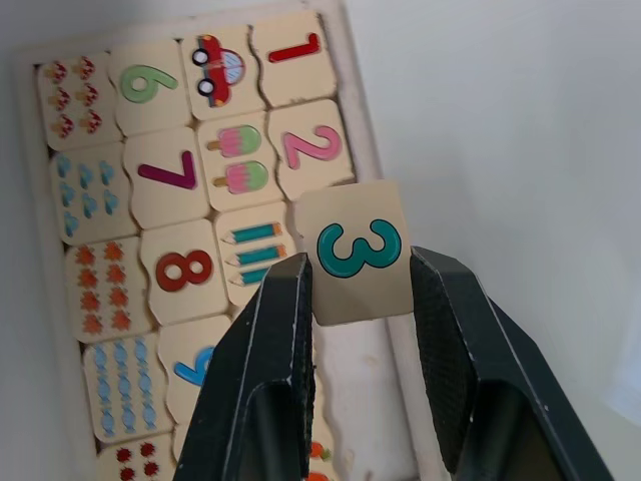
> The point at <78, 93> is how far from the camera?
The camera is 0.148 metres from the point at <78, 93>.
> What depth does the camera see the point at <431, 340> at?
About 0.083 metres.
> Work out how far the point at <34, 271> is from the camera's viewpoint.
Somewhere near 0.147 metres.
